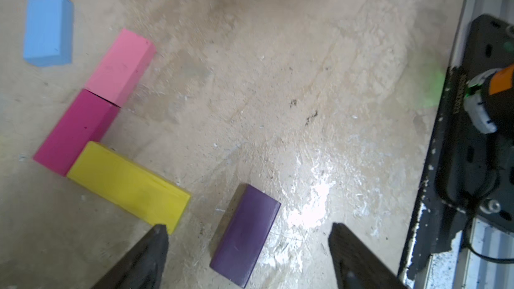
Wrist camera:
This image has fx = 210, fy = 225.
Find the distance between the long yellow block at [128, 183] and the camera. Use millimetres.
159 mm.
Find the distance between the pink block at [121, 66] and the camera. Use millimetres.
179 mm.
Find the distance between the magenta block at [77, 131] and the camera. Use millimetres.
164 mm.
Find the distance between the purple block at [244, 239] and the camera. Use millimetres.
155 mm.
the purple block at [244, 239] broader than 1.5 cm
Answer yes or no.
Yes.
